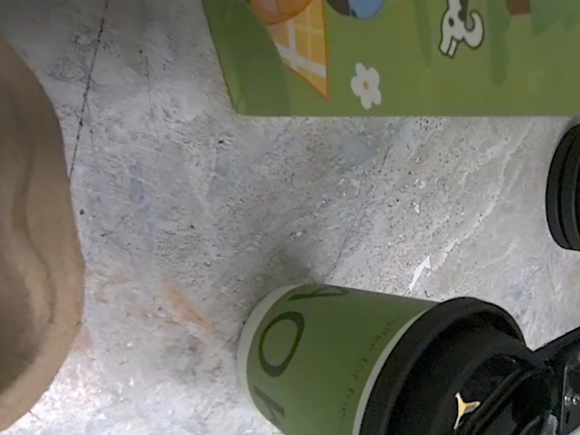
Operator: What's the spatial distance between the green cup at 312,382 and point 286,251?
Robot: 3.2 inches.
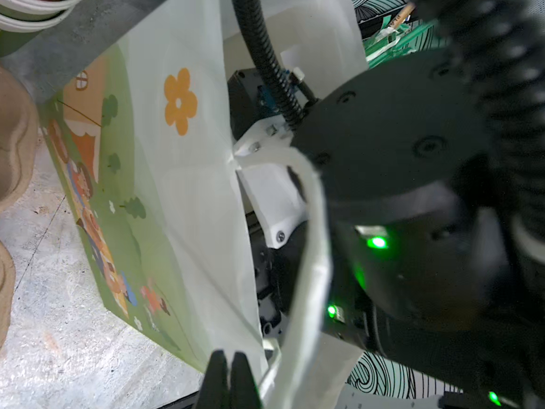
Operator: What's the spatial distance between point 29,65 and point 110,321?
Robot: 10.4 inches.
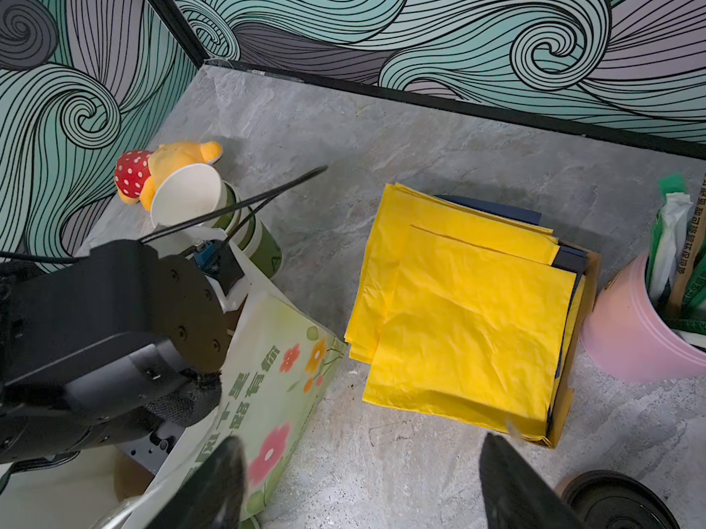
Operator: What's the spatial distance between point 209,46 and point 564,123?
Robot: 29.1 inches.
